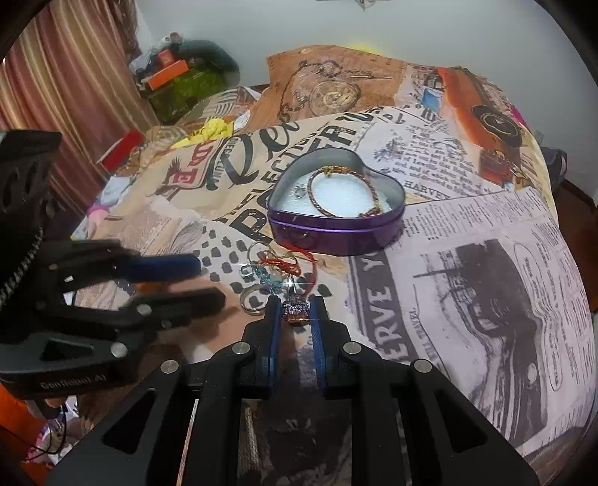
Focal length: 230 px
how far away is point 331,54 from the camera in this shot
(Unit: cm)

approx. 47.6 cm

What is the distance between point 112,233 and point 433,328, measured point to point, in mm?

approx. 400 mm

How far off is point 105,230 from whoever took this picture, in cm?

approx. 28.9 cm

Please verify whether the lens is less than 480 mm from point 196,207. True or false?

true

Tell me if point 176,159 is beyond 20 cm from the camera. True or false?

true

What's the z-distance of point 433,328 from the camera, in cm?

approx. 11.1 cm

